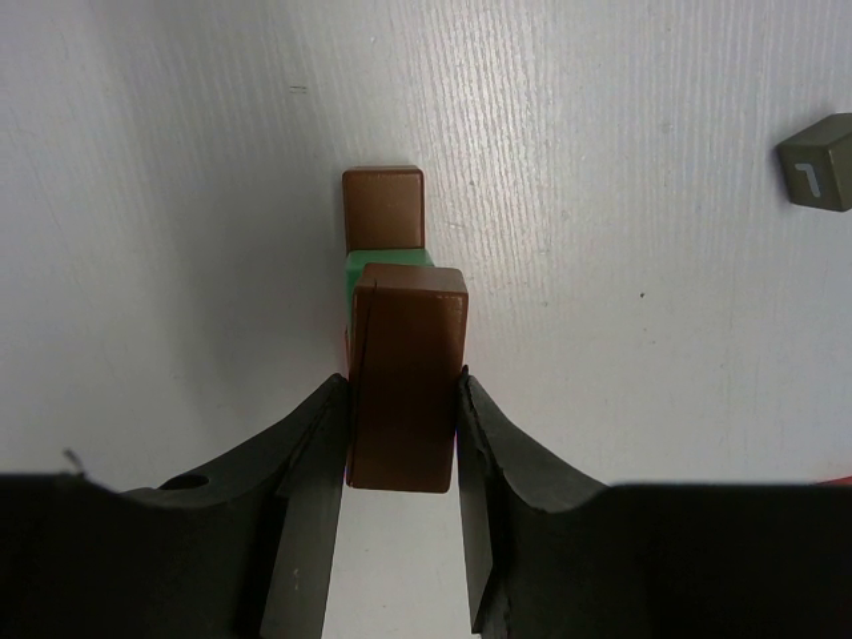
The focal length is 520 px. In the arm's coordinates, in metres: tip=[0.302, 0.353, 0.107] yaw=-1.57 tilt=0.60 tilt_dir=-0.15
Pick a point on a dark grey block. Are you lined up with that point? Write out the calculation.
Dark grey block: at (815, 163)
Spot straight below the gripper: (404, 385)
Error right in the image ≈ 0.169 m
Error up in the image ≈ 0.064 m
Image right, in the arm's axes = (cos(yaw), sin(yaw)) = (cos(-1.57), sin(-1.57)) = (0.001, -1.000)
Image up, in the arm's axes = (-sin(yaw), cos(yaw)) = (1.000, 0.001)
Move = error right × image right + error up × image up = 0.169 × (0.001, -1.000) + 0.064 × (1.000, 0.001) = (0.064, -0.169) m
Target = tip + move = (0.302, 0.353) + (0.064, -0.169) = (0.366, 0.184) m
Length of the move = √(0.064² + (-0.169)²) = 0.181 m
Lined up (within 0.02 m)? 0.181 ≥ 0.02, so no
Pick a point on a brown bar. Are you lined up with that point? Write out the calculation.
Brown bar: at (406, 380)
Spot straight below the gripper: (404, 385)
Error right in the image ≈ 0.000 m
Error up in the image ≈ 0.007 m
Image right, in the arm's axes = (cos(yaw), sin(yaw)) = (cos(-1.57), sin(-1.57)) = (0.001, -1.000)
Image up, in the arm's axes = (-sin(yaw), cos(yaw)) = (1.000, 0.001)
Move = error right × image right + error up × image up = 0.000 × (0.001, -1.000) + 0.007 × (1.000, 0.001) = (0.007, 0.000) m
Target = tip + move = (0.302, 0.353) + (0.007, 0.000) = (0.309, 0.353) m
Length of the move = √(0.007² + 0.000²) = 0.007 m
Lined up (within 0.02 m)? 0.007 < 0.02, so yes
